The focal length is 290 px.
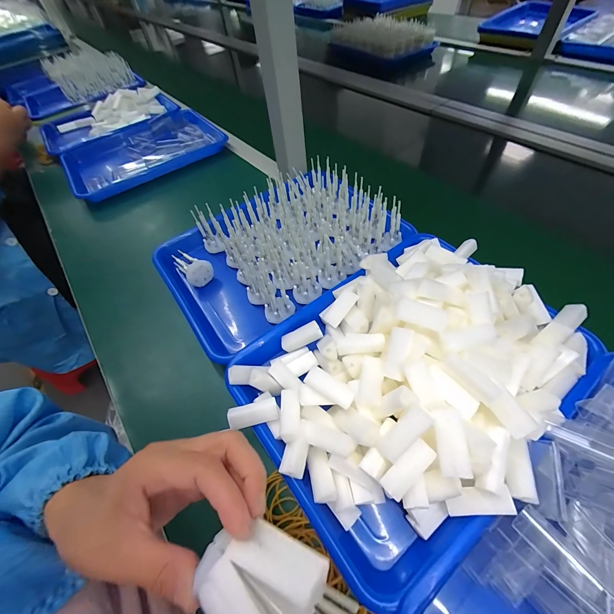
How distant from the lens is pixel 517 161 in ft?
3.80

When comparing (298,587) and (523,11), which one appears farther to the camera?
(523,11)

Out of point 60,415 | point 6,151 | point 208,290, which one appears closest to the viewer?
point 60,415

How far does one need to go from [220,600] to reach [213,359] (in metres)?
0.22

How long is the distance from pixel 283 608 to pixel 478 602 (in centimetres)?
17.1

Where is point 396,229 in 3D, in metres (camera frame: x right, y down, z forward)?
(0.127, -0.111, 0.408)

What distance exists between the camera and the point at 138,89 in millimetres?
857

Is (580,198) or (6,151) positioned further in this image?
(580,198)

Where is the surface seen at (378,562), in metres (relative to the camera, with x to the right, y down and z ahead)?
(0.057, 0.205, 0.231)

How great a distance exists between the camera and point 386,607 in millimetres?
201

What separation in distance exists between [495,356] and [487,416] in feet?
0.18

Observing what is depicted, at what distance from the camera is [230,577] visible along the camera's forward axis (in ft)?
0.44

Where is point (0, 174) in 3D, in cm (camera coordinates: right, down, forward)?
(-81.2, -35.0, 76.0)

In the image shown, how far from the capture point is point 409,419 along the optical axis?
0.21 metres

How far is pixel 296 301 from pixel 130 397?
24.9cm

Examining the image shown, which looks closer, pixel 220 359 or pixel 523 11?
pixel 220 359

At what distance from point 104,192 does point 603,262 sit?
200.7 centimetres

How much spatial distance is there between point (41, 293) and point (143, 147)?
1.558ft

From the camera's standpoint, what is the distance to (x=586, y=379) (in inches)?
10.84

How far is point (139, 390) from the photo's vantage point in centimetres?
38.1

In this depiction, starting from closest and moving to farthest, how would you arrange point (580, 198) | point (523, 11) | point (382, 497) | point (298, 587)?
point (298, 587) < point (382, 497) < point (523, 11) < point (580, 198)

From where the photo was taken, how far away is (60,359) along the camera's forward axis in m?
0.93

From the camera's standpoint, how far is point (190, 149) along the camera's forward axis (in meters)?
0.66
